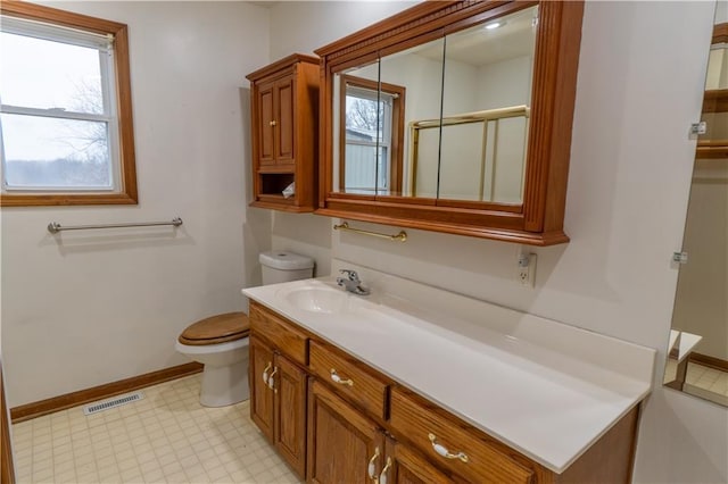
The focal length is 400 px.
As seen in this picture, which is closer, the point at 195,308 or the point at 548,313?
the point at 548,313

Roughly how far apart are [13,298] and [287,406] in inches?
64.7

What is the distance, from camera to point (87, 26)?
2152 mm

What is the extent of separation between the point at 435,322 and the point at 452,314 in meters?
0.09

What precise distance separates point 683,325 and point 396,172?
3.60ft

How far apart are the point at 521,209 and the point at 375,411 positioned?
0.78 metres

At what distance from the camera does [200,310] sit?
2.76 metres

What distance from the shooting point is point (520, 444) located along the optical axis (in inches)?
34.4

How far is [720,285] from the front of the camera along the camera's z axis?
1.02 metres

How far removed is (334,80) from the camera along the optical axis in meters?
1.91

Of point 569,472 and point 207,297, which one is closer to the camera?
point 569,472

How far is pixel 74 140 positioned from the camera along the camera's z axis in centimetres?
225

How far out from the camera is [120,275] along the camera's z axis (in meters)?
2.44

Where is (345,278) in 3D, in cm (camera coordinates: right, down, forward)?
(-9, 19, 200)

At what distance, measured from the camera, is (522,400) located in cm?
105

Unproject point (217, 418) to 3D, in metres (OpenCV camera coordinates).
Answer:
(-0.84, 1.02, 2.30)

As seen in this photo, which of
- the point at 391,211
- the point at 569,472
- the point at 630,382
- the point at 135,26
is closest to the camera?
the point at 569,472

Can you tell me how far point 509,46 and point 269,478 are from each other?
6.66 ft

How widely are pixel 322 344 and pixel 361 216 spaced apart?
23.3 inches

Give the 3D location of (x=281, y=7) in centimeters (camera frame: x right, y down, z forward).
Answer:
(-55, -155, 263)

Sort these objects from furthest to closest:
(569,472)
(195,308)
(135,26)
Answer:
(195,308)
(135,26)
(569,472)

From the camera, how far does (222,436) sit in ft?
7.00

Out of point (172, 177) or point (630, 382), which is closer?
point (630, 382)
